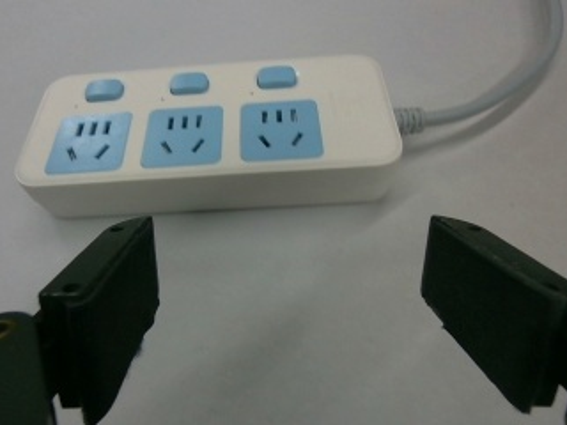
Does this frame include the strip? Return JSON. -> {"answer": true}
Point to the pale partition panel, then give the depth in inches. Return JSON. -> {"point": null, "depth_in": null}
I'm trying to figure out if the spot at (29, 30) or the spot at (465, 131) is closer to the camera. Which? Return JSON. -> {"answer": "spot at (465, 131)"}
